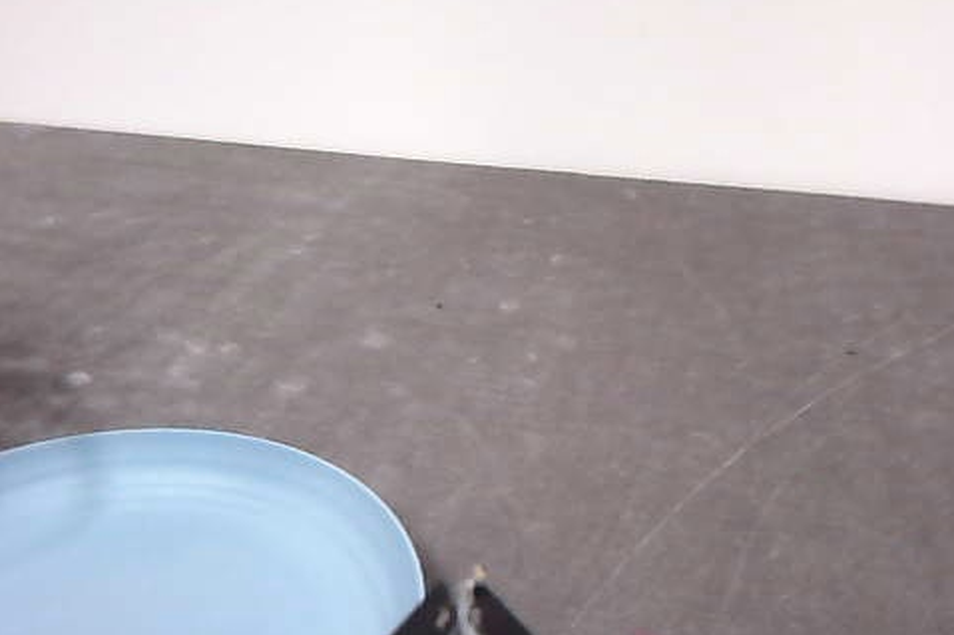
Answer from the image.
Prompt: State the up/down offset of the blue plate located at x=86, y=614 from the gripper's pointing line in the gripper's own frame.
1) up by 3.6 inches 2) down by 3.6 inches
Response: 2)

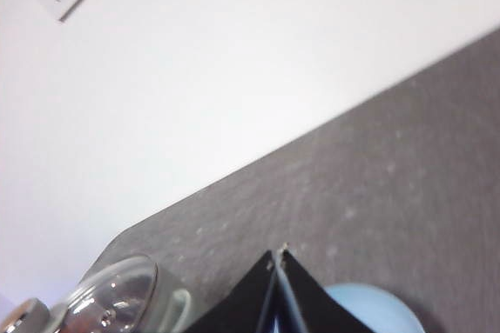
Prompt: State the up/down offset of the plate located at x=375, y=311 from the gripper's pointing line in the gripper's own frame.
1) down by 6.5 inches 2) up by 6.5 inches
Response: 1)

